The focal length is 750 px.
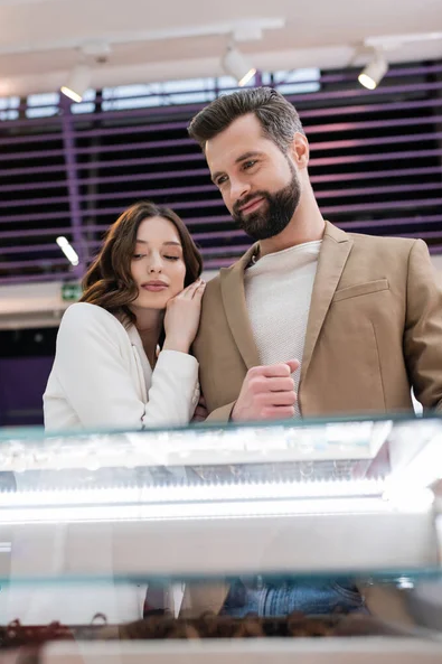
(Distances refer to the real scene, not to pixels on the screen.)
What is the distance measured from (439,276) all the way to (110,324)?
4580 millimetres

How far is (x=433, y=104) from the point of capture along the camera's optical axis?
6.04m

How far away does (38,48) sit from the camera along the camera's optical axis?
17.3 ft

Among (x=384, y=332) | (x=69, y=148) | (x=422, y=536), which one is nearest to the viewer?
(x=422, y=536)

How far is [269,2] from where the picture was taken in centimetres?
452

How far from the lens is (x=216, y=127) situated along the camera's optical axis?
1982mm

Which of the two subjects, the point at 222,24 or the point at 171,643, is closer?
the point at 171,643

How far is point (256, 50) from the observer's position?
545cm

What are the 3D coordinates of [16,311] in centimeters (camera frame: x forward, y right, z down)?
(654, -178, -18)

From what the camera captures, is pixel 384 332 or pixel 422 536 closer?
pixel 422 536

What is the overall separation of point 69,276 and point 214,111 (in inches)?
189

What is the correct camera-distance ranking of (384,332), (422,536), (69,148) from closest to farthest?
(422,536) < (384,332) < (69,148)

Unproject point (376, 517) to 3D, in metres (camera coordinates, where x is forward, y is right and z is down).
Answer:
(0.79, 0.16, 0.20)

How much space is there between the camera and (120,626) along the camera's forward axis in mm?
779

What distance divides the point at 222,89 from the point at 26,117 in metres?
1.68

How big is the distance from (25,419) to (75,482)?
6.36 meters

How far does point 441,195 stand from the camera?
6.34 meters

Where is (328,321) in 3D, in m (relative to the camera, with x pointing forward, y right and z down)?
(1.78, 0.25, -0.02)

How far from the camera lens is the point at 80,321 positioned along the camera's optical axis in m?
1.81

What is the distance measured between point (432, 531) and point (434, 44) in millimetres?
5679

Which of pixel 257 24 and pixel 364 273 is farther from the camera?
pixel 257 24

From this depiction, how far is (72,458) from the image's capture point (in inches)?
33.4

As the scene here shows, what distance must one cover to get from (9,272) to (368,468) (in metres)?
6.26
